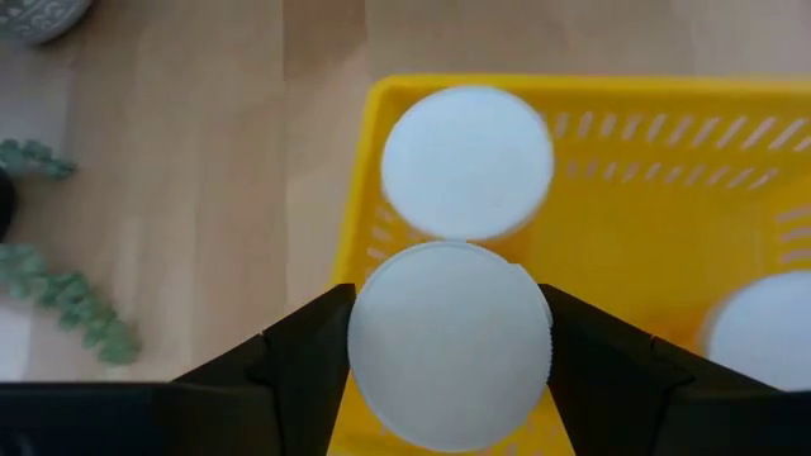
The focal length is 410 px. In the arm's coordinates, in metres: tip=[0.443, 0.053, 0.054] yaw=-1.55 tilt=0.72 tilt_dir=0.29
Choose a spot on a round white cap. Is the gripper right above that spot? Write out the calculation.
Round white cap: pixel (758, 335)
Where the gripper would land: (447, 303)
Gap right in the image ≈ 0.062 m
Gap up in the image ≈ -0.011 m
Image right, in the arm's axes = (cos(yaw), sin(yaw)) = (cos(-1.55), sin(-1.55)) = (0.021, -1.000)
Image up, in the arm's axes = (-sin(yaw), cos(yaw)) = (1.000, 0.021)
Move = gap right × image right + gap up × image up = 0.062 × (0.021, -1.000) + (-0.011) × (1.000, 0.021) = (-0.010, -0.062) m
Goal = tip + move = (0.443, 0.053) + (-0.010, -0.062) = (0.433, -0.009) m
Length of the move = √((-0.010)² + (-0.062)²) = 0.063 m
Lined up (within 0.02 m)? 0.063 ≥ 0.02, so no
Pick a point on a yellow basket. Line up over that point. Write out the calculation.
Yellow basket: pixel (672, 221)
Where the gripper would land: (447, 303)
Gap right in the image ≈ 0.078 m
Gap up in the image ≈ 0.035 m
Image right, in the arm's axes = (cos(yaw), sin(yaw)) = (cos(-1.55), sin(-1.55)) = (0.021, -1.000)
Image up, in the arm's axes = (-sin(yaw), cos(yaw)) = (1.000, 0.021)
Move = gap right × image right + gap up × image up = 0.078 × (0.021, -1.000) + 0.035 × (1.000, 0.021) = (0.037, -0.077) m
Goal = tip + move = (0.443, 0.053) + (0.037, -0.077) = (0.480, -0.024) m
Length of the move = √(0.037² + (-0.077)²) = 0.085 m
Lined up already (within 0.02 m)? 0.085 ≥ 0.02, so no
